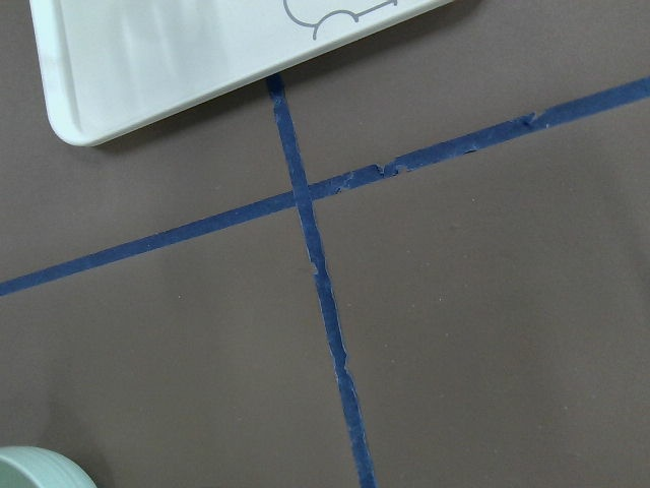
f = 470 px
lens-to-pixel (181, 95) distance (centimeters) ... 30.9
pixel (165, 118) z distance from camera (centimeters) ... 31.6
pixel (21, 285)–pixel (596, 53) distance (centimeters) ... 40.5
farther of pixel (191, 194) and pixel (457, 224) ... pixel (191, 194)
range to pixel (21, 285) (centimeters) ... 35.3
